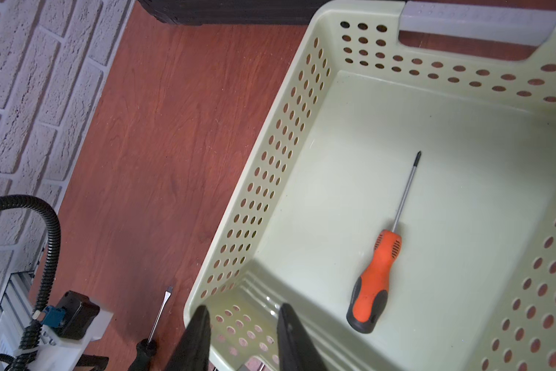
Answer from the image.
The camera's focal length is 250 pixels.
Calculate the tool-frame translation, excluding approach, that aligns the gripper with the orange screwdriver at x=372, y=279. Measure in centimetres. 10 cm to the right; 8 cm down
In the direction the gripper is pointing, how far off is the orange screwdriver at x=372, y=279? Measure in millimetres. 90 mm
